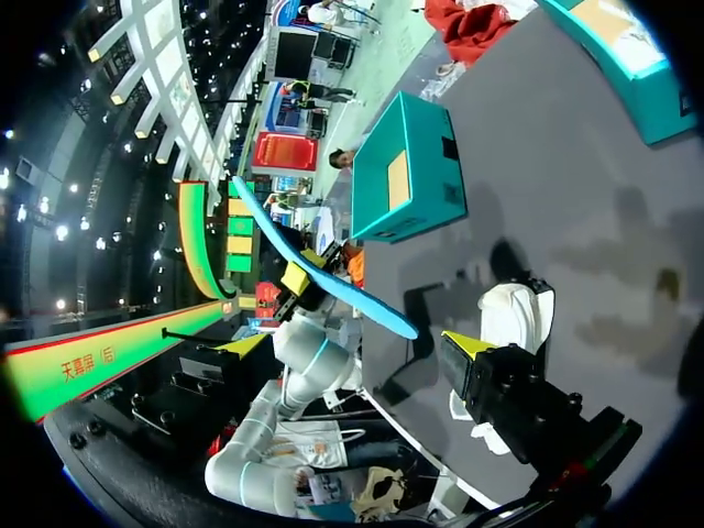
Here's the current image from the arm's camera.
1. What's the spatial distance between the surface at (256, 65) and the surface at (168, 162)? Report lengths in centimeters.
About 498.6 centimeters
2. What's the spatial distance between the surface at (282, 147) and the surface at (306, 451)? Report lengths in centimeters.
About 783.7 centimeters
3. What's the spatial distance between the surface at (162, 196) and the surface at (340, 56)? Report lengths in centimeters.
About 623.0 centimeters
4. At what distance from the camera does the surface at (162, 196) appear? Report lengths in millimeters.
About 5015 millimeters
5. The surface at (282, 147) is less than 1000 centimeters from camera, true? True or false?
True
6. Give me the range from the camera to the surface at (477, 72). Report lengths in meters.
About 0.361 meters
